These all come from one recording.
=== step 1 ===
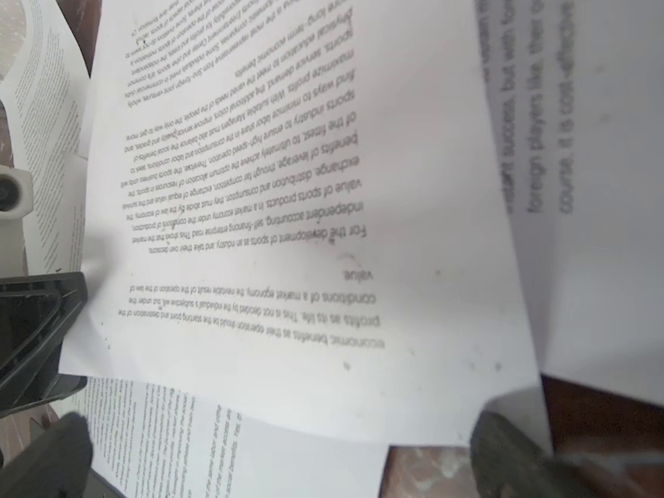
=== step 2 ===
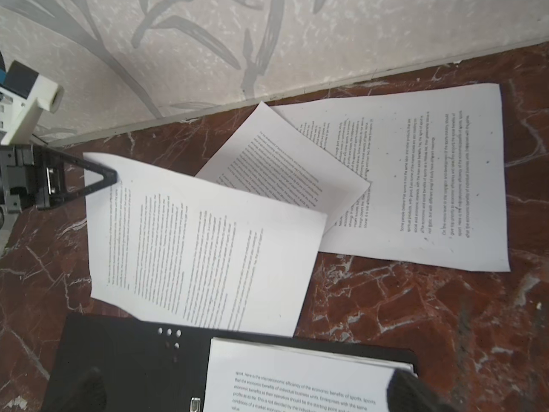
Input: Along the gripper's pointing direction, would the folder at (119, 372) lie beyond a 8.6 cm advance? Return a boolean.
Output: True
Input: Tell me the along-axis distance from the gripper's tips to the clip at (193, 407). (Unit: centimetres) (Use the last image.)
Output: 14.2 cm.
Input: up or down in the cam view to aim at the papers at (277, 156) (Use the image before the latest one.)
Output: Up.
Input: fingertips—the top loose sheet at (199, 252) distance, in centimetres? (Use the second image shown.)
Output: 25.5 cm.
